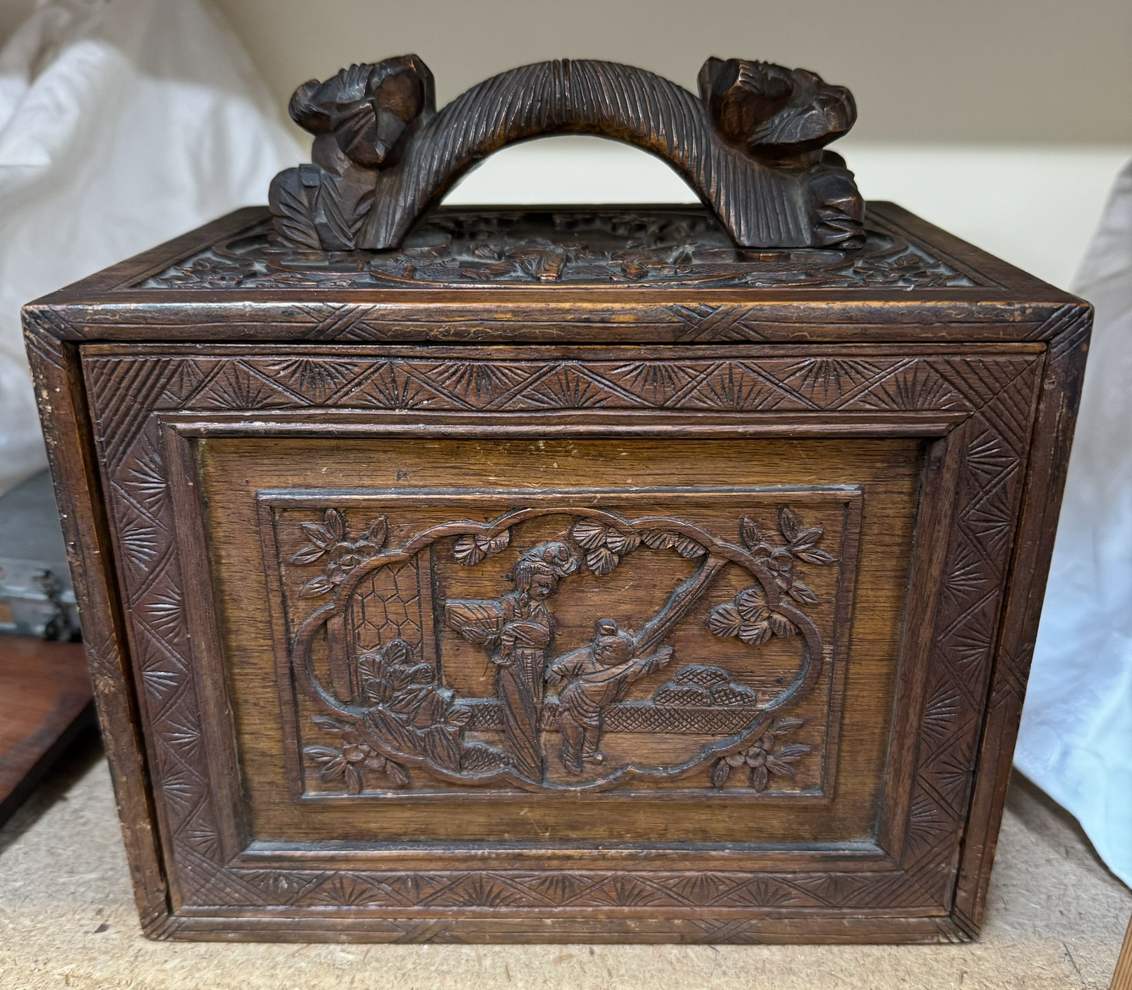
width across the carved wooden box at [564, 569] ... 24.0 cm
estimated depth of the carved wooden box at [564, 569] ... 39.6 cm
